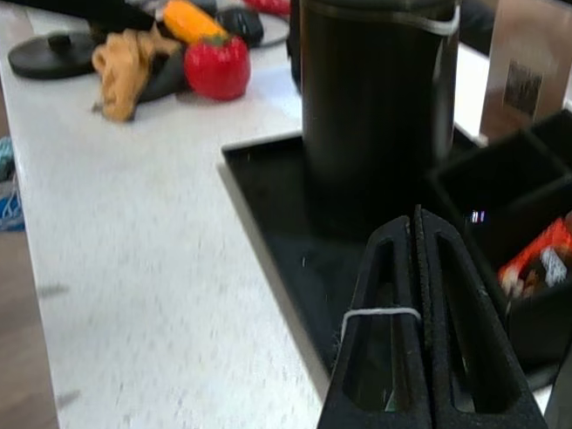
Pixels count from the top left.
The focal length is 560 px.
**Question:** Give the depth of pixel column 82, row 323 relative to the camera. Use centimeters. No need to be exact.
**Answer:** Approximately 44 cm.

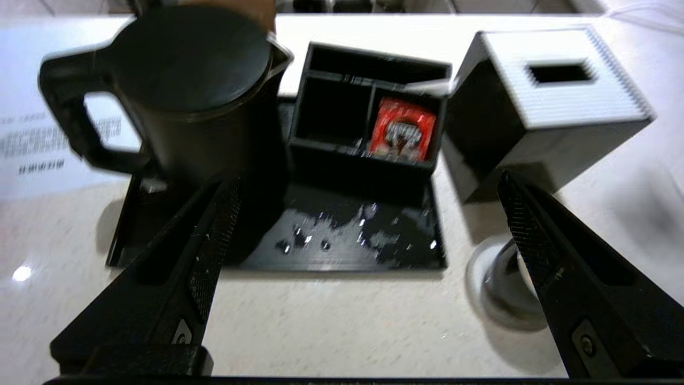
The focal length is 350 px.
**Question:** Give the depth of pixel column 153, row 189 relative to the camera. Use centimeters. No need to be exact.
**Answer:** Approximately 39 cm.

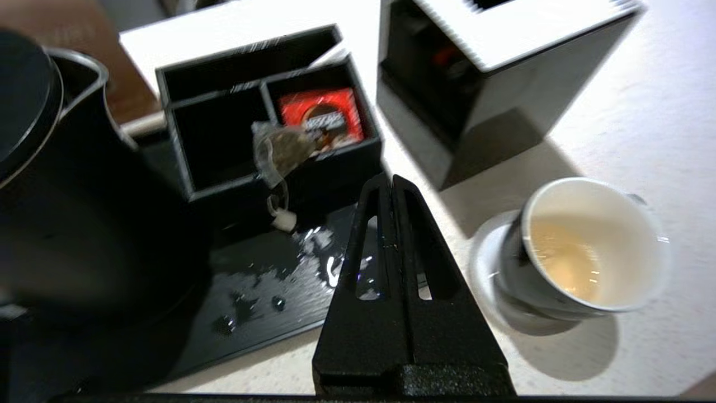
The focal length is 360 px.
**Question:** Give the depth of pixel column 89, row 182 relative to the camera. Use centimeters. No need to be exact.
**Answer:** Approximately 19 cm.

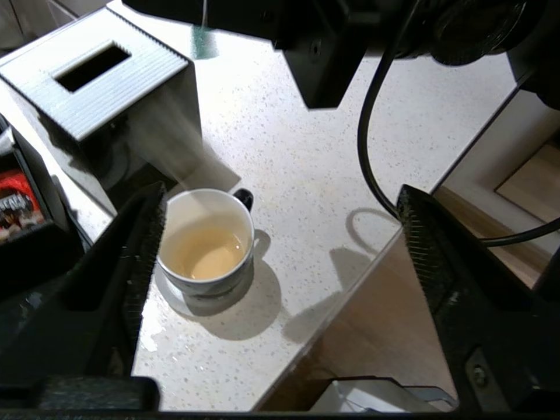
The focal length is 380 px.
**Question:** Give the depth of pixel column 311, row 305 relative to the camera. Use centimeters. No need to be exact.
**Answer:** Approximately 40 cm.

